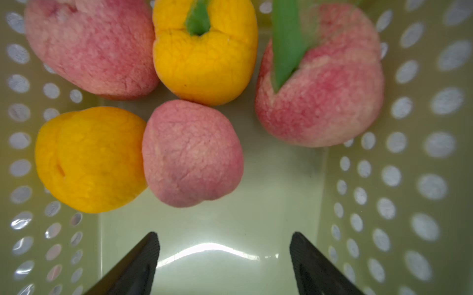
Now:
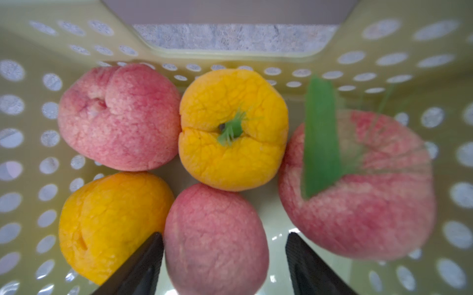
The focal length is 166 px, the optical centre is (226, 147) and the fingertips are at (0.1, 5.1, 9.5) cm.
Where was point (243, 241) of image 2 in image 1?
[213, 130]
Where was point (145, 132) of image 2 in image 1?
[120, 34]
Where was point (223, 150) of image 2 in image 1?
[192, 44]
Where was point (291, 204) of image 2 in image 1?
[264, 106]
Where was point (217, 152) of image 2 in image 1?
[187, 46]
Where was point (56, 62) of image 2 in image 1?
out of view
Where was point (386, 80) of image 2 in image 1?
out of view
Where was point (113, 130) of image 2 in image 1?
[85, 27]
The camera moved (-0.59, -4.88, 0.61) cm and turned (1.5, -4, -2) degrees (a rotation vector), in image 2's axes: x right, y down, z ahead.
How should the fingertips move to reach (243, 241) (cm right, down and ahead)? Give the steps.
In image 1: (213, 130)
Lens distortion: small
Corrected for the turn = (213, 130) rotated by (-1.5, 4, 2) degrees = (225, 134)
Disparity in y = 134 − 241 = -107 px
Pixels from centre = 134 − 147 = -13 px
Depth = (focal length × move down − pixels from centre × move ahead) / disparity = (166 × (-4.88) − (-13) × 0.61) / (-107) = (-810.08 − (-7.93)) / (-107) = -802.15 / (-107) = 7.5 cm
Right of the camera ≈ 0.8 cm
Down from the camera ≈ 4.0 cm
Offset = (right, down, depth) − fingertips = (0.8, 4.0, 7.5) − (0.1, 5.1, 9.5) = (0.7, -1.1, -2.0) cm
Would the fingertips close on that exact spot? no
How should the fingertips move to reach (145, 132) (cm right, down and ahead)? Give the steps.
In image 1: (120, 34)
Lens distortion: small
Corrected for the turn = (120, 34) rotated by (-1.5, 4, 2) degrees = (141, 41)
Disparity in y = 41 − 132 = -91 px
Pixels from centre = 41 − 147 = -106 px
Depth = (focal length × move down − pixels from centre × move ahead) / disparity = (166 × (-4.88) − (-106) × 0.61) / (-91) = (-810.08 − (-64.66)) / (-91) = -745.42 / (-91) = 8.2 cm
Right of the camera = (x − centre x) × depth / focal length = (145 − 226) × 8.2 / 166 = -4.0 cm
Down from the camera = (y − centre y) × depth / focal length = (132 − 147) × 8.2 / 166 = -0.7 cm
Offset = (right, down, depth) − fingertips = (-4.0, -0.7, 8.2) − (0.1, 5.1, 9.5) = (-4.1, -5.8, -1.3) cm
Would the fingertips close on that exact spot? no
